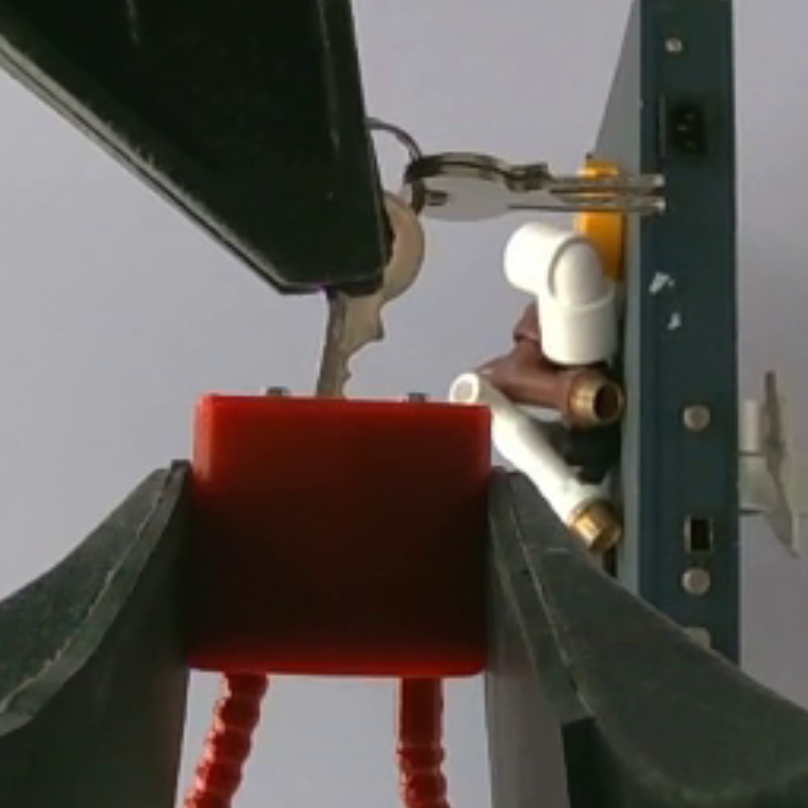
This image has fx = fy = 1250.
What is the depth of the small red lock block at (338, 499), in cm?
13.3
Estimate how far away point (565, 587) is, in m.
0.10
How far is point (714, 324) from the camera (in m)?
0.54
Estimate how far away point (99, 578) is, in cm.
10.6
